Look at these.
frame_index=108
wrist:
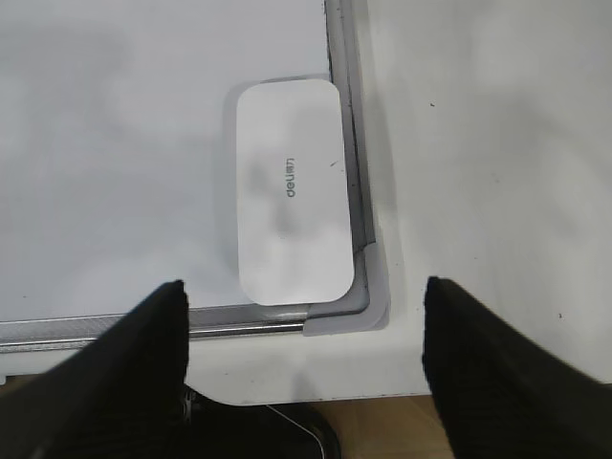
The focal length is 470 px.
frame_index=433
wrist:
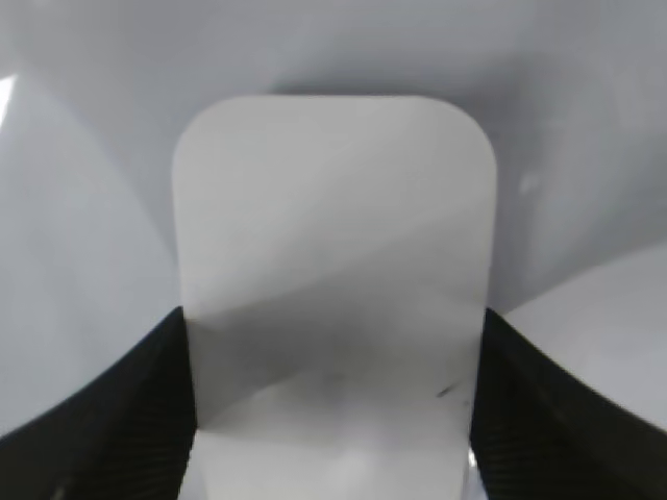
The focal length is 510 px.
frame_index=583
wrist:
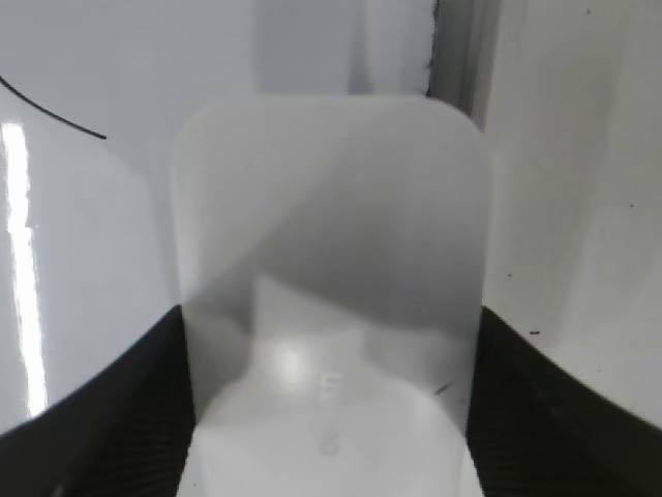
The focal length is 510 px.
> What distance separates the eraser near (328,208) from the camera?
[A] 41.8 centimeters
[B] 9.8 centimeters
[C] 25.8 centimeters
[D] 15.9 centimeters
[B]
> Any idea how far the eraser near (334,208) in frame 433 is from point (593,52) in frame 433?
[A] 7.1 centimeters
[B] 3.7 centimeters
[A]
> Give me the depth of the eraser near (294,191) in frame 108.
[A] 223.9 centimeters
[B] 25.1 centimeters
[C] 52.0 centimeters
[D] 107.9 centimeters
[B]
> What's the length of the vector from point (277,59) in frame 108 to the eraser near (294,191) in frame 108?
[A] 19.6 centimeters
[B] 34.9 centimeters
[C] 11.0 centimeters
[C]
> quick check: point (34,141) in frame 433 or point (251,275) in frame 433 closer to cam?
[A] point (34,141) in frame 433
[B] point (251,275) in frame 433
[B]
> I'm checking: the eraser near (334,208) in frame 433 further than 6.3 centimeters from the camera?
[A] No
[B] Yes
[B]
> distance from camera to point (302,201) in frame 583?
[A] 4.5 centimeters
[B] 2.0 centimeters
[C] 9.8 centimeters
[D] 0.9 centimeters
[C]
